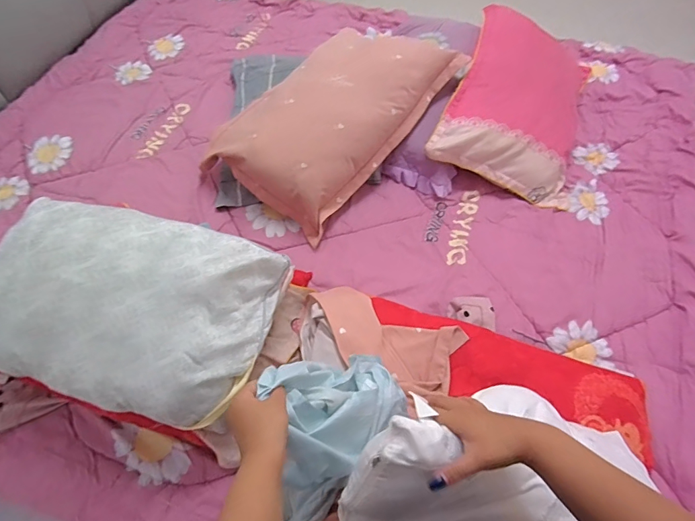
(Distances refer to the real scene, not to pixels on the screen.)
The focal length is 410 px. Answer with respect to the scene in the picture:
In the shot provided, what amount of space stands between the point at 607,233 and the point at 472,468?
2.754ft

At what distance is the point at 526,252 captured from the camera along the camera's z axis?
3.249 feet

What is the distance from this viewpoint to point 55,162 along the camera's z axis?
1.20 m

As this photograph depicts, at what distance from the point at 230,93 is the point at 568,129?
40.35 inches

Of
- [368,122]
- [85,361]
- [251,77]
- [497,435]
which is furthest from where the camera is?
[251,77]

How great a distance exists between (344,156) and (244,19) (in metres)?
0.95

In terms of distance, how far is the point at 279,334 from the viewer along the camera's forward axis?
0.87 m

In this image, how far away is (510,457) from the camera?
1.357 feet

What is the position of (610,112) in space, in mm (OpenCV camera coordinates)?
(788, -444, 1236)

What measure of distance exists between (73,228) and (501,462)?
768 millimetres

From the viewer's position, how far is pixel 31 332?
666mm

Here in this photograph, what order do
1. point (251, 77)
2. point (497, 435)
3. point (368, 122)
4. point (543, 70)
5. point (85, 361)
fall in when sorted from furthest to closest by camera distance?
point (251, 77)
point (543, 70)
point (368, 122)
point (85, 361)
point (497, 435)

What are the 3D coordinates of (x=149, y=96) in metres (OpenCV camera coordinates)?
(-0.646, -0.536, 1.343)

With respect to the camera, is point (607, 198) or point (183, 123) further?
point (183, 123)

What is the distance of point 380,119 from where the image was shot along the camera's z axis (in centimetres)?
101.6

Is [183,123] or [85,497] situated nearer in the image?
[85,497]

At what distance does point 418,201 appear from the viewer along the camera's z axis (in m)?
1.10

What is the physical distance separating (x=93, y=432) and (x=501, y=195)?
108.2 cm

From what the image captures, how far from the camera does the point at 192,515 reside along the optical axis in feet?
2.43

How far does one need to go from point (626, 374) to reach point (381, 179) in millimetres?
717

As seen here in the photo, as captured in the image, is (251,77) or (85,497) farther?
(251,77)

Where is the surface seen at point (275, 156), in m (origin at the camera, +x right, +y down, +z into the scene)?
(-0.170, -0.244, 0.966)

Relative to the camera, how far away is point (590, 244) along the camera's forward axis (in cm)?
100.3
